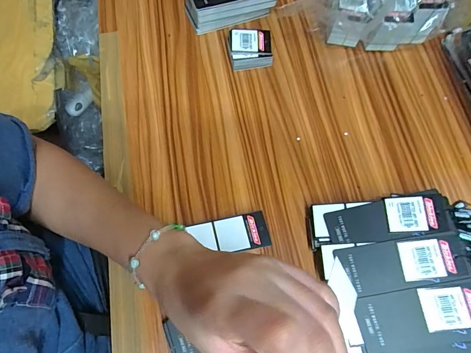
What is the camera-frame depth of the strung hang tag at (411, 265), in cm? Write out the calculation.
Opposite edges: (346, 273), (467, 254)
True size across the line of sight ≈ 11.5 cm
Size in the image = √((467 − 346)² + (273 − 254)²) = 122 px
Focal length ≈ 320 px
Depth = focal length × true size / size in the image = 320 × 11.5 / 122 = 30.2 cm
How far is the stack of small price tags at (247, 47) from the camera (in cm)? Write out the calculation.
Opposite edges: (227, 49), (271, 49)
True size across the line of sight ≈ 5.7 cm
Size in the image = 271 − 227 = 44 px
Depth = focal length × true size / size in the image = 320 × 5.7 / 44 = 41.5 cm
